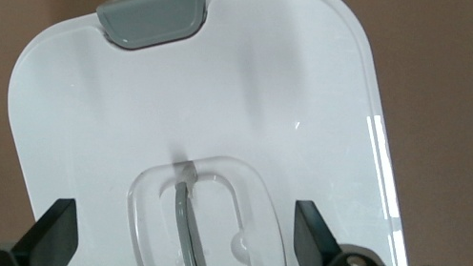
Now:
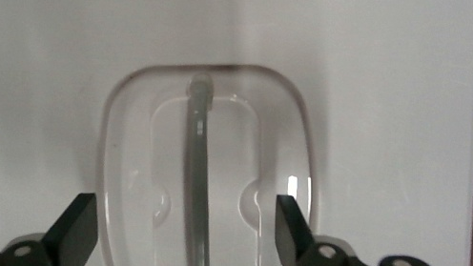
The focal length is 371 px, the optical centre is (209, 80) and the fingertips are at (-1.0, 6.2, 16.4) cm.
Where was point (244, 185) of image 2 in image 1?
[232, 235]
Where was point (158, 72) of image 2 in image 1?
[159, 168]
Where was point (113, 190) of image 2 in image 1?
[146, 250]
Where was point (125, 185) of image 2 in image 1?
[153, 246]
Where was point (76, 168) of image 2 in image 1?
[118, 241]
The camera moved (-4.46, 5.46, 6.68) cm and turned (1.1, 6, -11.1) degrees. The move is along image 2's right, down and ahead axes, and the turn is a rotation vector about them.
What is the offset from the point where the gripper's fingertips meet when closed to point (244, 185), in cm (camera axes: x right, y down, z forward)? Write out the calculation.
In image 1: (232, 235)
Lens distortion: small
With the camera's turn undone = (232, 235) rotated by (-1.1, -6, 11.1) degrees = (162, 242)
Parallax in x = 162 - 244 = -82 px
Pixels from centre = 162 - 209 = -47 px
Depth = (focal length * move right - pixels from centre * move ahead) / parallax = (371 * (-4.46) - (-47) * 6.68) / (-82) = (-1654.66 - (-313.96)) / (-82) = -1340.7 / (-82) = 16.4 cm
Right of the camera = (x - centre x) * depth / focal length = (244 - 209) * 16.4 / 371 = 1.5 cm
Down from the camera = (y - centre y) * depth / focal length = (185 - 80) * 16.4 / 371 = 4.6 cm
From the fingertips = (right, down, depth) - fingertips = (1.5, 4.6, 16.4) - (-1.0, 6.2, 16.4) = (2.5, -1.6, 0.0) cm
Between the fingers? maybe
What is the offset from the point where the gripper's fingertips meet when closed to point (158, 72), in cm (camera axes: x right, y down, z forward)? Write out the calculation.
In image 1: (159, 168)
Lens distortion: small
With the camera's turn undone = (159, 168) rotated by (-1.1, -6, 11.1) degrees = (101, 162)
Parallax in y = 162 - 72 = 90 px
Pixels from centre = 162 - 80 = 82 px
Depth = (focal length * move down - pixels from centre * move ahead) / parallax = (371 * 5.46 - 82 * 6.68) / 90 = (2025.66 - 547.76) / 90 = 1477.9 / 90 = 16.4 cm
Right of the camera = (x - centre x) * depth / focal length = (158 - 209) * 16.4 / 371 = -2.3 cm
Down from the camera = (y - centre y) * depth / focal length = (72 - 80) * 16.4 / 371 = -0.4 cm
From the fingertips = (right, down, depth) - fingertips = (-2.3, -0.4, 16.4) - (-1.0, 6.2, 16.4) = (-1.3, -6.6, 0.0) cm
Between the fingers? no
